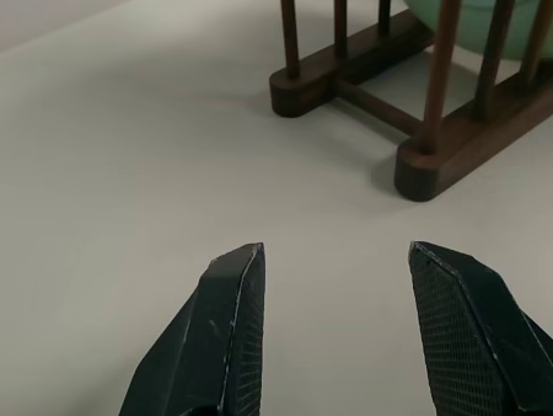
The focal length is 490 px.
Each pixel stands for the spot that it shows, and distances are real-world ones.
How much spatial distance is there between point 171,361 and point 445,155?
174mm

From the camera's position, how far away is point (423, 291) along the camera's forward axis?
95mm

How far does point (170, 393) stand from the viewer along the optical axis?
0.201 ft

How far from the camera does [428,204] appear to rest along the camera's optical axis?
0.706ft

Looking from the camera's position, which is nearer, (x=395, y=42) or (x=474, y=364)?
(x=474, y=364)

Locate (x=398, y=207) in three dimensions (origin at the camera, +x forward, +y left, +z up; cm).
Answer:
(21.5, -5.5, 0.0)

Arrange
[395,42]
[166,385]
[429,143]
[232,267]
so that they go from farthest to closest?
[395,42], [429,143], [232,267], [166,385]

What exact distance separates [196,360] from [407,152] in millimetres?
171

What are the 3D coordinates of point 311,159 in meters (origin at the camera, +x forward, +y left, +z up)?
(0.243, -0.018, 0.024)

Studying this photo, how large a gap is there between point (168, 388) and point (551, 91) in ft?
0.830

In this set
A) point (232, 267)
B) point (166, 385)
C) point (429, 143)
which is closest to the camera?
point (166, 385)

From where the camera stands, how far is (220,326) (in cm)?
6.9

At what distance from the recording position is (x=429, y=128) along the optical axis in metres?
0.204

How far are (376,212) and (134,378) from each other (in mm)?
162

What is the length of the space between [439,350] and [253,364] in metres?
0.034

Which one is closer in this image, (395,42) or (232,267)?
(232,267)

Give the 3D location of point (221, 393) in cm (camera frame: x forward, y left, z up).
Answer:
(6.0, 0.7, -2.3)

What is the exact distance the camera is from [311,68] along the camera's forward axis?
10.78 inches

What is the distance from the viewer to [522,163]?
23.0 cm

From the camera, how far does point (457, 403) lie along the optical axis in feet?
0.247

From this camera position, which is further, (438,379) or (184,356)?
(438,379)

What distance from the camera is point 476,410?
2.68 inches

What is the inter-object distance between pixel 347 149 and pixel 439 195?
0.053 metres
